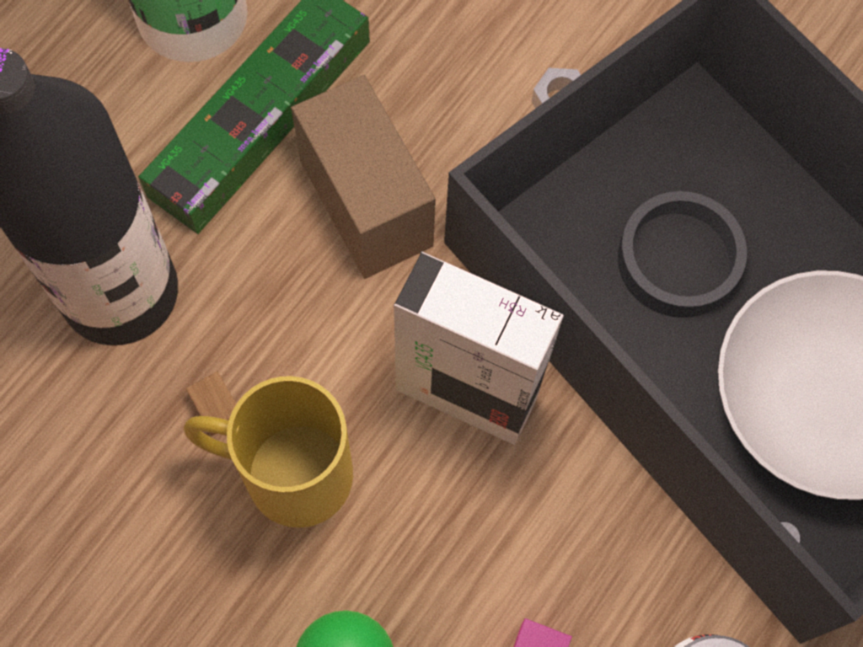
How far is the bottle near (79,209) from where the picture was taken? Round it.

77 centimetres

Estimate the camera's range to the spot at pixel (269,350). Round it.

98 centimetres

Please tell me whether the mug near (285,449) or the box near (471,347) is farther from the camera.

the mug

Find the distance between the spot at pixel (267,457) and the camera. Round it.

95 centimetres

How much distance separates the camera from the spot at pixel (780,417)? Round it.

96 centimetres

How far back from the lens is the spot at pixel (713,152)? Round it.

104 centimetres

